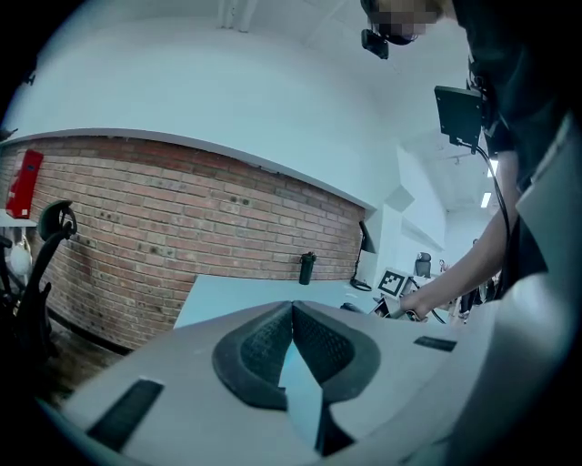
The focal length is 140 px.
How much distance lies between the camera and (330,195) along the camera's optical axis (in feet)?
3.36

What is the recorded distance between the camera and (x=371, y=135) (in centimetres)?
106.3

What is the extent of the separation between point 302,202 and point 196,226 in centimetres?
65.7

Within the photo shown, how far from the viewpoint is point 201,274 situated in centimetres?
64.5

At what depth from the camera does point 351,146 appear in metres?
0.94

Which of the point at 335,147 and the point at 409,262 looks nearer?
the point at 335,147

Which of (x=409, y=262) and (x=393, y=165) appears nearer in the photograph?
(x=393, y=165)

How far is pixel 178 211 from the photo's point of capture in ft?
1.96

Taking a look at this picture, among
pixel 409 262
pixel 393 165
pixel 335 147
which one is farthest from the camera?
pixel 409 262

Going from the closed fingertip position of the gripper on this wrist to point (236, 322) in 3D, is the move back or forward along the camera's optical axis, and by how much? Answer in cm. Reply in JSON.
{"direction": "back", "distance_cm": 4.2}

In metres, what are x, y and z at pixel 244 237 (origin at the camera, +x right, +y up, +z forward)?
(-0.257, -0.035, 0.754)

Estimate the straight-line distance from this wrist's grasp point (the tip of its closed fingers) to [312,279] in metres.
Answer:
0.92

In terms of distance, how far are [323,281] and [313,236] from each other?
351 millimetres

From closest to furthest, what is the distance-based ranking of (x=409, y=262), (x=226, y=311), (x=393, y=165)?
(x=226, y=311), (x=393, y=165), (x=409, y=262)

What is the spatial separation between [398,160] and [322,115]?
0.75m

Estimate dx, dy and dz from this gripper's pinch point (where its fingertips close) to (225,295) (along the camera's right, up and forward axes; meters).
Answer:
(-0.272, -0.211, 0.393)

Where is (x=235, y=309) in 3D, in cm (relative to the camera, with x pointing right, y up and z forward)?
(-18.8, -27.3, 41.7)

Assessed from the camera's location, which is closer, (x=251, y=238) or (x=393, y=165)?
(x=251, y=238)

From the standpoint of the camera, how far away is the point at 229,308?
16.57 inches

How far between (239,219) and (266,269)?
34.0cm

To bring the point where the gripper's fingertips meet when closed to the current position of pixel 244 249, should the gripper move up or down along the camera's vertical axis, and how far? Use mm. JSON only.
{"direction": "down", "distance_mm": 54}

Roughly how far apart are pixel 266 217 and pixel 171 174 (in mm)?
593

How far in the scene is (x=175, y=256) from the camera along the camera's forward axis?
0.59m

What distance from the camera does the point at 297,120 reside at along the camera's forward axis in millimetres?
732

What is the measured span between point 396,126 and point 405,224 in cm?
120.2

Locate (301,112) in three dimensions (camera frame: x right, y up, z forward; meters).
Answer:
(0.079, 0.787, 0.741)

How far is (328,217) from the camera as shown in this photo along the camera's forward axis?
1.02 m
